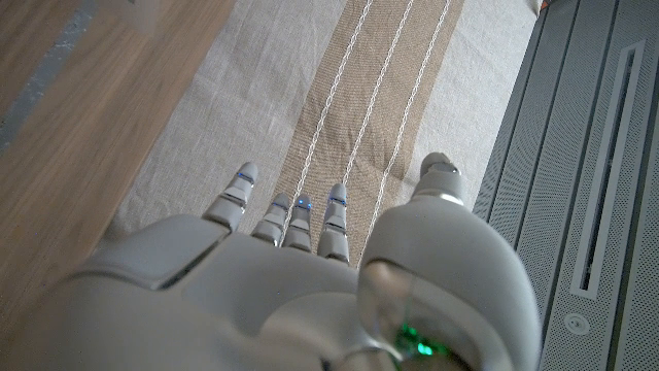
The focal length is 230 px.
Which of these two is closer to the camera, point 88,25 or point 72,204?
point 88,25

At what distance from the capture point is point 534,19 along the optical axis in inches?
32.18

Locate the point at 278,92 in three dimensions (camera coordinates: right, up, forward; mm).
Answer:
(-132, 222, 545)

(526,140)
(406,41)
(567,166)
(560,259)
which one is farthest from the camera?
(526,140)

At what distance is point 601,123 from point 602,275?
0.696 m

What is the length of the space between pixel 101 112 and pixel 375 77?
56.2 centimetres

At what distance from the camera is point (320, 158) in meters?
0.576

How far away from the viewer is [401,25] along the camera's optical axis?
651 mm

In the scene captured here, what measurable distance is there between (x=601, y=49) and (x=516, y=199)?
2.833 feet

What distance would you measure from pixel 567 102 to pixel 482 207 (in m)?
0.696

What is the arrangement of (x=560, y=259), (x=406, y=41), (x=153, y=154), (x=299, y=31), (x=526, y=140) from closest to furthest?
(x=153, y=154), (x=299, y=31), (x=406, y=41), (x=560, y=259), (x=526, y=140)

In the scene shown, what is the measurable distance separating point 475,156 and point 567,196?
2.658 feet

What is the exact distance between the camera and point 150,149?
1.490 feet

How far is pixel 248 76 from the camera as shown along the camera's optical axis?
528 millimetres

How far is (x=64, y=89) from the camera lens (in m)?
0.245

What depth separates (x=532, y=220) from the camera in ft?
3.985

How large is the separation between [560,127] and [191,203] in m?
1.800

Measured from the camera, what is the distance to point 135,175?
44.2 cm

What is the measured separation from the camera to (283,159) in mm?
545

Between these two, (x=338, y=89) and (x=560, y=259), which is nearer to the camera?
(x=338, y=89)

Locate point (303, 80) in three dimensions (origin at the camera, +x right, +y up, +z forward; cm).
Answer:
(-7.6, 25.4, 56.1)

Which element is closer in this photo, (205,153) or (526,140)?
(205,153)

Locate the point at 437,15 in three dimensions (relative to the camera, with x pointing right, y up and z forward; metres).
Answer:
(0.310, 0.492, 0.688)
